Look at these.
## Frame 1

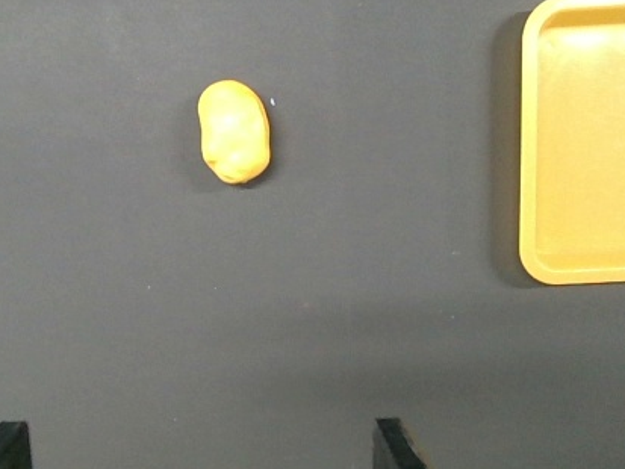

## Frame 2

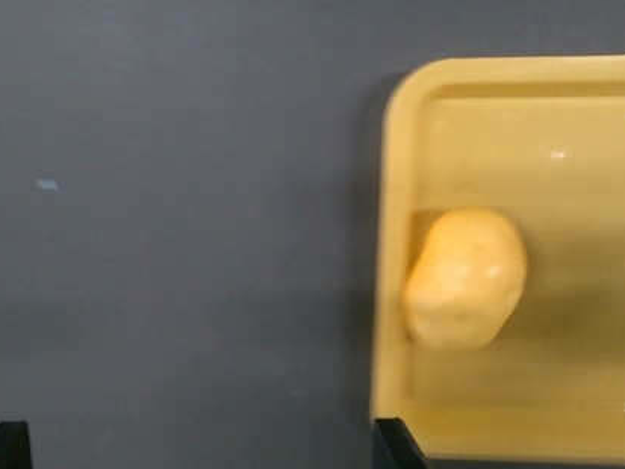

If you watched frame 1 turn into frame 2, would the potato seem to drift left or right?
right
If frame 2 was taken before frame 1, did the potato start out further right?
yes
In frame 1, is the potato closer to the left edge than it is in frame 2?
yes
